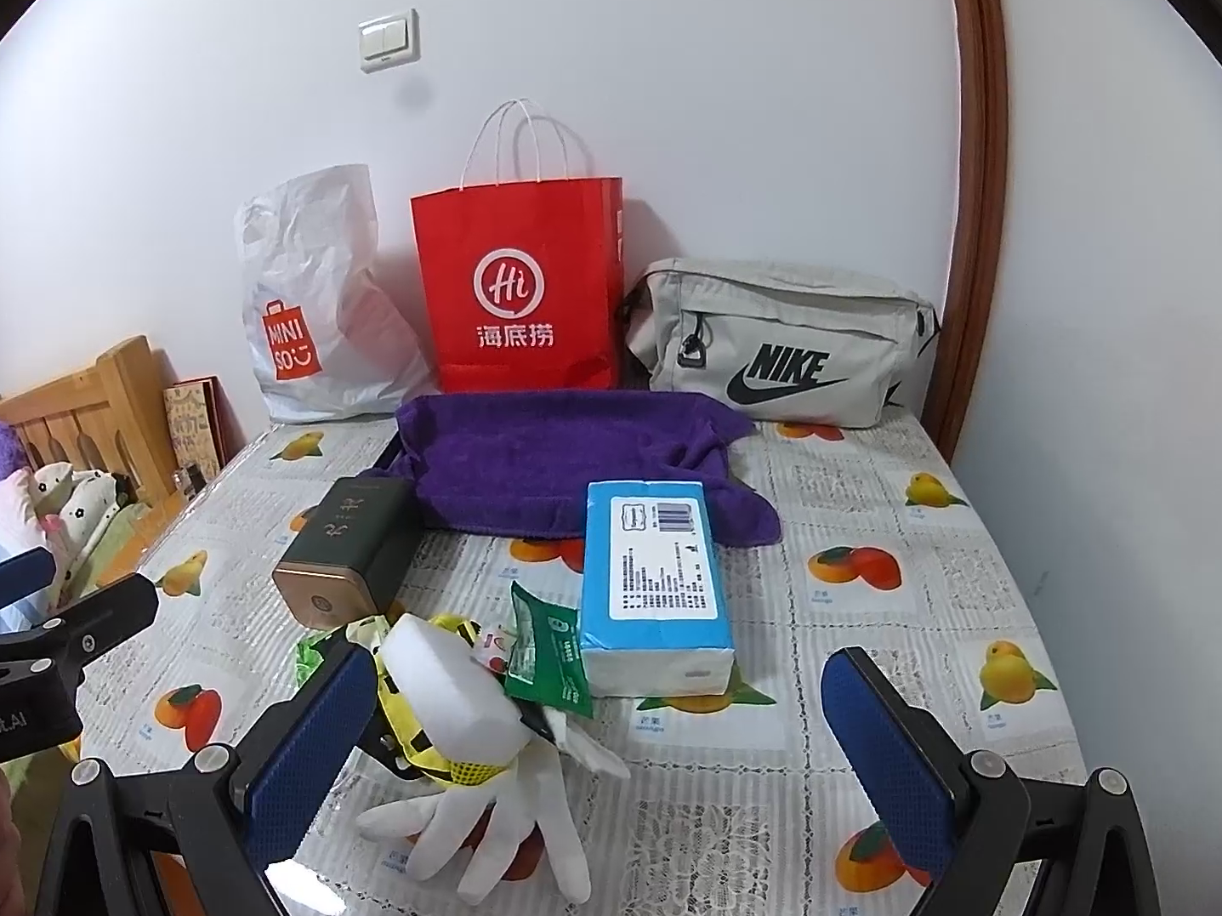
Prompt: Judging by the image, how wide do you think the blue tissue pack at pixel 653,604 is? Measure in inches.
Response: roughly 3.4 in

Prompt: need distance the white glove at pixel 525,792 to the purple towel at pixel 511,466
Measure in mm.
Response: Just about 339 mm.

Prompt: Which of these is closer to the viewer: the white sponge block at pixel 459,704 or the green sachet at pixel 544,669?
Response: The white sponge block, it seems.

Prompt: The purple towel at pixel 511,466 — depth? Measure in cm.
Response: It's roughly 52.9 cm from the lens.

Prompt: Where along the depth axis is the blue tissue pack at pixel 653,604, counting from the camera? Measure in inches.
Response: The blue tissue pack at pixel 653,604 sits about 12.0 in away.

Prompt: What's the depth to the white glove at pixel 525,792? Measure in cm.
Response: Roughly 25.7 cm.

